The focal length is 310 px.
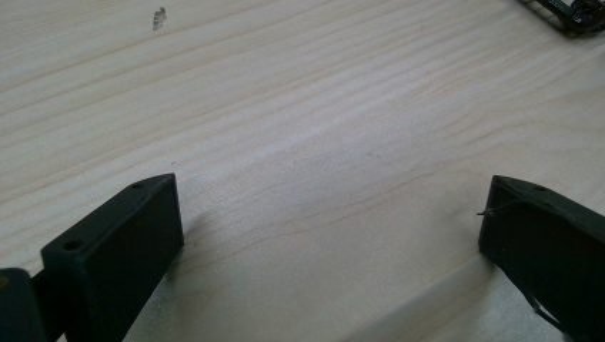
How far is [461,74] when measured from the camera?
0.428 ft

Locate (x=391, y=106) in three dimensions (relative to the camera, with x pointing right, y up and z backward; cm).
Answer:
(3.6, 2.6, -12.4)

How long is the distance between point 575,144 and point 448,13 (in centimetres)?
8.0

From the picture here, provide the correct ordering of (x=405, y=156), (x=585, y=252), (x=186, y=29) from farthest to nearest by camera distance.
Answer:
1. (x=186, y=29)
2. (x=405, y=156)
3. (x=585, y=252)

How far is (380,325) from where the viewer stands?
3.53 inches

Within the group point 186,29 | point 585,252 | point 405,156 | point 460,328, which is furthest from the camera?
point 186,29

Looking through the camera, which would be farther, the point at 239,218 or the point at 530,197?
the point at 239,218

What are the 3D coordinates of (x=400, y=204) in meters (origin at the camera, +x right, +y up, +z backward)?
(0.033, -0.011, -0.106)

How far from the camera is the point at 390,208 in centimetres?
10.5

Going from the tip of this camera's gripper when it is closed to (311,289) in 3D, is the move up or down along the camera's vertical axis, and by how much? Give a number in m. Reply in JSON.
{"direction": "down", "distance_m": 0.029}

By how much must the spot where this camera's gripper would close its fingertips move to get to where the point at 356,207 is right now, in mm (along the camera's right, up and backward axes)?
(9, -5, 8)

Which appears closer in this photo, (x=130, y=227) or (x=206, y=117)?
(x=130, y=227)

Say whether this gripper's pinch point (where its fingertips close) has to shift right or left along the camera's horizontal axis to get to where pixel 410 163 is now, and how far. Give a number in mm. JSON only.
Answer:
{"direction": "right", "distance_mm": 30}

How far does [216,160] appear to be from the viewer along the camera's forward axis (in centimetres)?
11.5

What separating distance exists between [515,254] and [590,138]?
0.081 metres

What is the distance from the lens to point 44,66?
13.8 cm

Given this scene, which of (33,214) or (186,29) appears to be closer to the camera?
(33,214)

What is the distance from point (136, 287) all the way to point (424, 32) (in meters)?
0.149

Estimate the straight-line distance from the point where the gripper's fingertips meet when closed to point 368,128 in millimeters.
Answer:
29

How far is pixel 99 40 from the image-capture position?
14.4cm

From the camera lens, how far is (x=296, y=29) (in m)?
0.145

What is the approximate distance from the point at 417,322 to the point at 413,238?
0.025 metres

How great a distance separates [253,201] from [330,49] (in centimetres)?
7.8

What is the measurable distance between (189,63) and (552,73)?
0.513 ft

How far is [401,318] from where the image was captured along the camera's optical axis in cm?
9.0

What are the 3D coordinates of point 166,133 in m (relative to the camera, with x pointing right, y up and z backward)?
(-0.053, 0.015, -0.121)

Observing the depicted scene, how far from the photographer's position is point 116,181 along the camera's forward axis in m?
0.112
